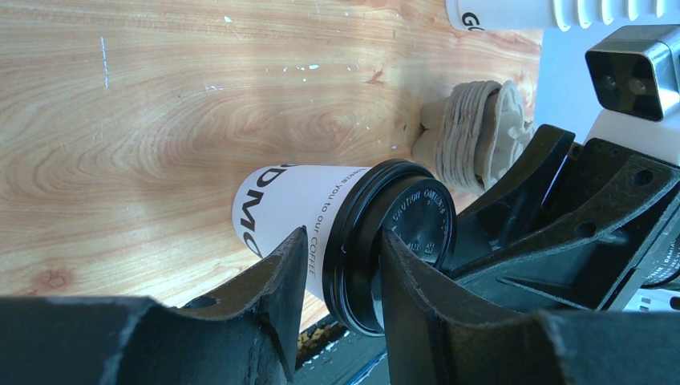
Check the photo: how much farther is the point at (510, 103) than the point at (169, 42)?
A) 10 in
B) 6 in
B
Report the point-to-point distance between the point at (510, 103) and the point at (34, 115).
A) 14 in
B) 20 in
A
How far from the camera would you say the point at (304, 329) is?
A) 18 in
B) 12 in
B
How far is the point at (228, 192) away from the point at (169, 42)?
A) 7 in
B) 1 in
C) 4 in
D) 2 in
C
